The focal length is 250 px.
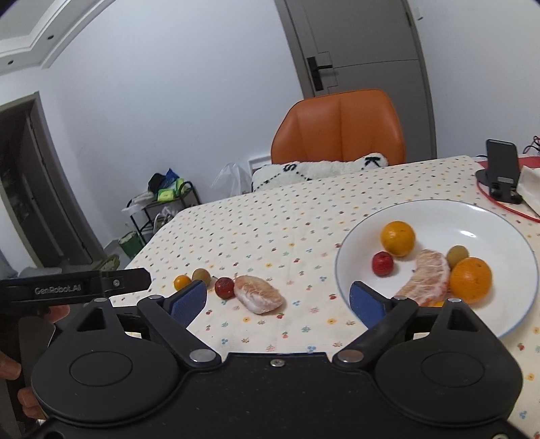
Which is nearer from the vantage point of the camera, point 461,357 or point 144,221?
point 461,357

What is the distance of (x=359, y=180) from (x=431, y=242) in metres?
0.245

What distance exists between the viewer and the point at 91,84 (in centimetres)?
153.7

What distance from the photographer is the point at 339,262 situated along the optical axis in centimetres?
23.0

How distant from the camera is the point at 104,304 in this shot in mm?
73

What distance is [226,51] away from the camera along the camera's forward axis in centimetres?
139.6

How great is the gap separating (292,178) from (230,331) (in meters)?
0.604

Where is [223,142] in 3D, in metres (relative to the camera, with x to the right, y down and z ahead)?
(-0.393, -0.586, 1.740)

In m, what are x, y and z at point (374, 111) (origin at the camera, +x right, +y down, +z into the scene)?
(0.289, -0.337, 0.666)

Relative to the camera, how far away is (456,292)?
0.168 metres

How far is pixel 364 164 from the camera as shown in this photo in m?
0.668

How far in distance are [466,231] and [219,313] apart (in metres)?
0.298

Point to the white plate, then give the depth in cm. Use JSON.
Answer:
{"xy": [473, 216], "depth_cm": 22.7}

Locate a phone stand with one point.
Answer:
(502, 172)

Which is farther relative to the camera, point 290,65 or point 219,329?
point 290,65

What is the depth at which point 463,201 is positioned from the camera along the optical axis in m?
0.310

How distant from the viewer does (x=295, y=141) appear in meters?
0.847

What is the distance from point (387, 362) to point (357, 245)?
0.213 m

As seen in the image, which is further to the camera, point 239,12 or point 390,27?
point 239,12
